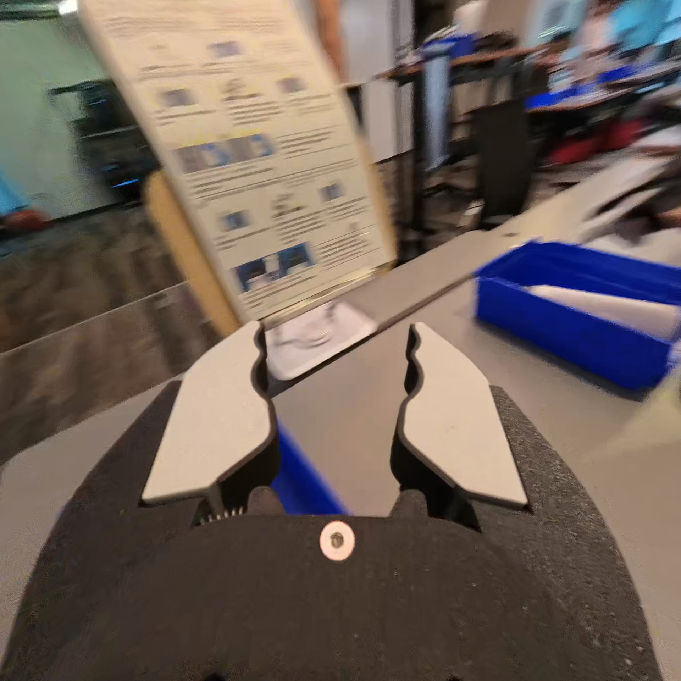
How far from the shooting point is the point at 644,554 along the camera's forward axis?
0.283 m

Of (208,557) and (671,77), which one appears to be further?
(671,77)

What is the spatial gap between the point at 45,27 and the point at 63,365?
5.514 metres

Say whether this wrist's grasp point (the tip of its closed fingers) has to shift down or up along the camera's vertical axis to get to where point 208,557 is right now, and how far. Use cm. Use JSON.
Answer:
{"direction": "down", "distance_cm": 4.3}

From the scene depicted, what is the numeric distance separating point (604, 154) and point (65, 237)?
781.0 centimetres

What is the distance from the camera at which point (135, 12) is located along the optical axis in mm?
343

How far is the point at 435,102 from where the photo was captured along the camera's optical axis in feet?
2.823

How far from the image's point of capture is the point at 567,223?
927 mm

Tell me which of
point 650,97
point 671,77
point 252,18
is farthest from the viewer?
point 671,77

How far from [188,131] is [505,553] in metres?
0.468

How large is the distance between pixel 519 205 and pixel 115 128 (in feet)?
20.896

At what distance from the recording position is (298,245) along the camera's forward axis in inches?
17.03

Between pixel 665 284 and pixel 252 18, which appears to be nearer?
pixel 252 18

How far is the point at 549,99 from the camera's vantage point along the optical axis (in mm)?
3337

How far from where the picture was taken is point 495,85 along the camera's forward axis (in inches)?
99.19

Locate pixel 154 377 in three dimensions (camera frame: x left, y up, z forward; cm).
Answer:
(108.3, -21.4, 166.3)

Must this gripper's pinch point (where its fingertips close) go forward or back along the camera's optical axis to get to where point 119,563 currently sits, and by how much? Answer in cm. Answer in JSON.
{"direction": "back", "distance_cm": 9.5}

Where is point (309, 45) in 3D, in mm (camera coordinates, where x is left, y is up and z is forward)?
(47, 442, 428)

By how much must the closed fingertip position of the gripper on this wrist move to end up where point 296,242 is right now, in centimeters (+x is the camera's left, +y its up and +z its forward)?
(6.6, 14.0, 28.6)

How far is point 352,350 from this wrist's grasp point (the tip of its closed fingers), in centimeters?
41.6

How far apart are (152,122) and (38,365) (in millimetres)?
2446

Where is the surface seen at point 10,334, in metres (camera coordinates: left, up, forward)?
(2.655, 0.047, 2.301)

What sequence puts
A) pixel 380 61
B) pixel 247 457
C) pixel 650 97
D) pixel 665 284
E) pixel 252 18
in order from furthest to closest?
pixel 380 61 > pixel 665 284 > pixel 252 18 > pixel 650 97 > pixel 247 457

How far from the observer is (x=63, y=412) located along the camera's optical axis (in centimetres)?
154.7

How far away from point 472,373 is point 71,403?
7.153 feet

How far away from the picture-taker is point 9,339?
7.361 feet

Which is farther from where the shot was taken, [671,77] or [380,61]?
[380,61]
